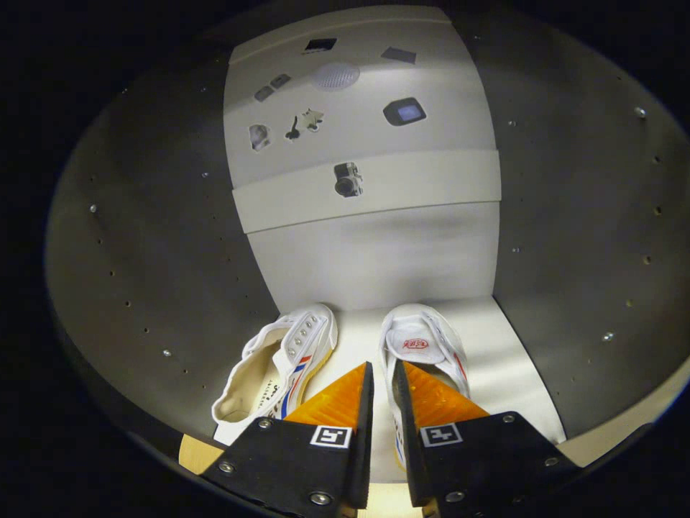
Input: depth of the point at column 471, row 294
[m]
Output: 0.297 metres
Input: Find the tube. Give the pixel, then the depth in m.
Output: I don't see any tube in this image.
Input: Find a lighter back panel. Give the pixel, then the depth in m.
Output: column 376, row 252, 0.294 metres
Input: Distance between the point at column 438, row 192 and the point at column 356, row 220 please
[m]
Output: 0.104 metres
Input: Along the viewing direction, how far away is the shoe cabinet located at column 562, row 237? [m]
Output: 0.120 metres
